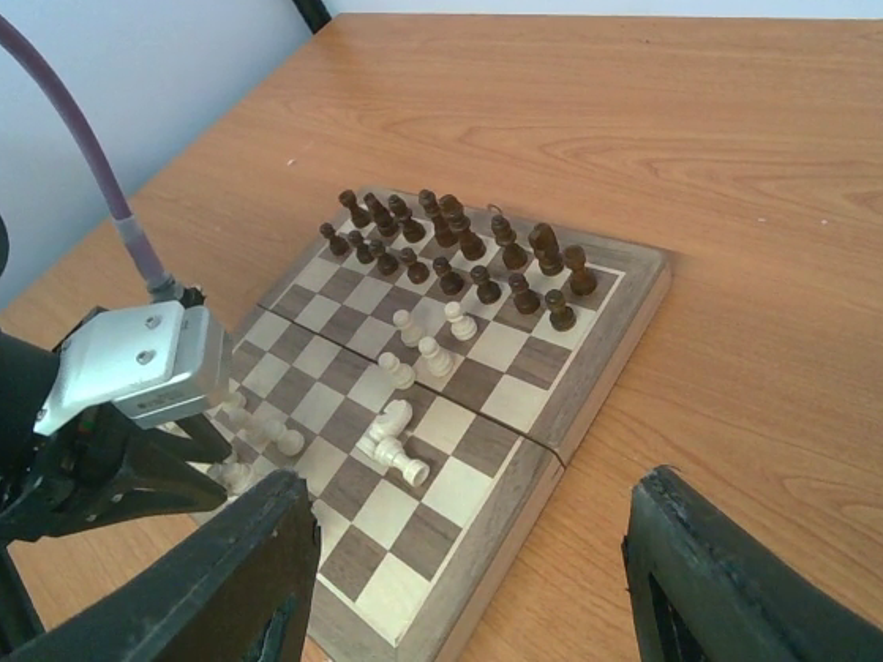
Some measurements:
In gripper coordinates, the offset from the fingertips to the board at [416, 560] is 2.8 centimetres left, 19.5 centimetres down and 15.2 centimetres forward.
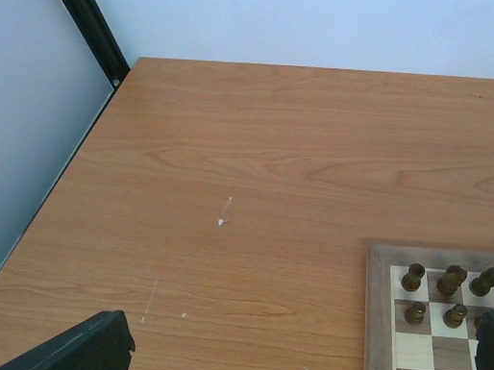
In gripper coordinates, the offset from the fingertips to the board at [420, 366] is 9.7 centimetres right, 18.2 centimetres down and 14.9 centimetres forward.
